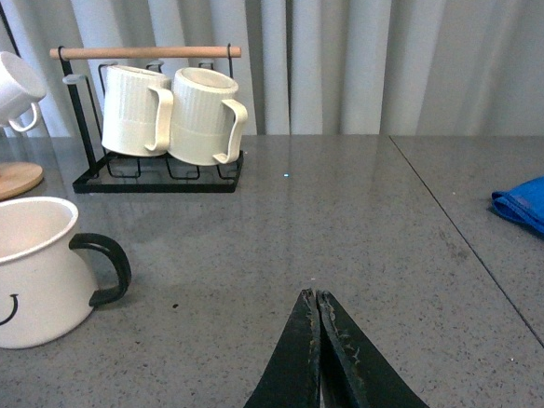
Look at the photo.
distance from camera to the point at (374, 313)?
12.2 inches
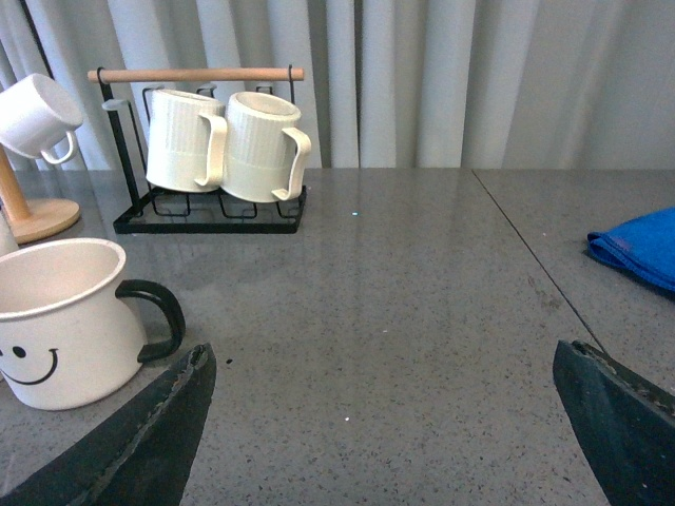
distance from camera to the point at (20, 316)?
9.1 inches
